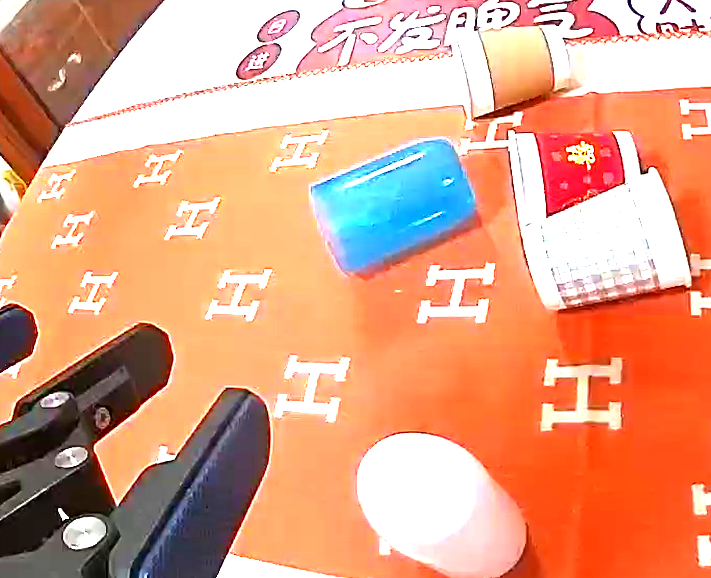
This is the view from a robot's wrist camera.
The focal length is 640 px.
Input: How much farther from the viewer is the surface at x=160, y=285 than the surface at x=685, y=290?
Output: 18.5 centimeters
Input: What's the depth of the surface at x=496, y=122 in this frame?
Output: 50.3 centimeters
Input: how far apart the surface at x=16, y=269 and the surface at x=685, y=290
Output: 67.0 centimeters
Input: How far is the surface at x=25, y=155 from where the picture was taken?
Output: 142.9 centimeters
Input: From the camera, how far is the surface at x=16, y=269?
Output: 66.1 centimeters
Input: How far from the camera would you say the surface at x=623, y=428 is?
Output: 33.2 centimeters
